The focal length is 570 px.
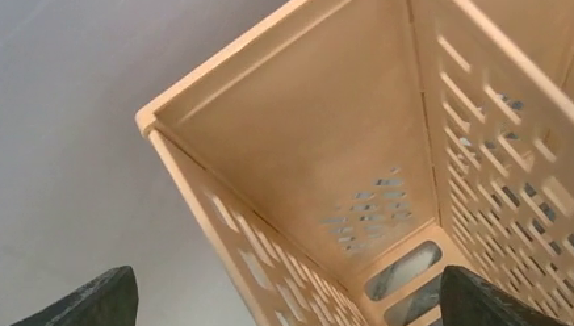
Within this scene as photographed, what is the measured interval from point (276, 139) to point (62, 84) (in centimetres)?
6.9

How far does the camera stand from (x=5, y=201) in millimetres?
168

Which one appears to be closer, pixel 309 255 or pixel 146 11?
pixel 146 11

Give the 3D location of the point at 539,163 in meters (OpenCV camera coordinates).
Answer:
(0.067, 0.000, 0.151)

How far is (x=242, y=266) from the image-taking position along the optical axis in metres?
0.141

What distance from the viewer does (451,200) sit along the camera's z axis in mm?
297

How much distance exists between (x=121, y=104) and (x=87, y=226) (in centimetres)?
4.5

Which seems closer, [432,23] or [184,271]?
[432,23]

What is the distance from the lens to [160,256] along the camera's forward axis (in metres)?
0.248

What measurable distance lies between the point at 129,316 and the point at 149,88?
0.094 m

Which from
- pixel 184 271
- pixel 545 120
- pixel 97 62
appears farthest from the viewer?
pixel 184 271

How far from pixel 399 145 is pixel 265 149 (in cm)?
7.8

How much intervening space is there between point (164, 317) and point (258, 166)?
0.109m

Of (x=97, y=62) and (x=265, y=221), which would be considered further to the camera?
(x=265, y=221)

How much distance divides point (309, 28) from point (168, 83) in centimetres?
7.4

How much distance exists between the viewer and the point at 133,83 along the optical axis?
0.651 feet

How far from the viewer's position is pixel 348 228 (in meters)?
0.305

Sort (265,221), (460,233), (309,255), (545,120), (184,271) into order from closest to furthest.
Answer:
(545,120), (265,221), (184,271), (309,255), (460,233)

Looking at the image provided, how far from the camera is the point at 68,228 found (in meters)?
0.194

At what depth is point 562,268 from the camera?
0.607 ft

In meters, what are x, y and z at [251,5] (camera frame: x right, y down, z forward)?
(-0.015, -0.064, 0.241)

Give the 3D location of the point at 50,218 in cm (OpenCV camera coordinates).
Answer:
(-7.7, 1.8, 18.5)

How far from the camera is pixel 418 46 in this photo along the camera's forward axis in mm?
185
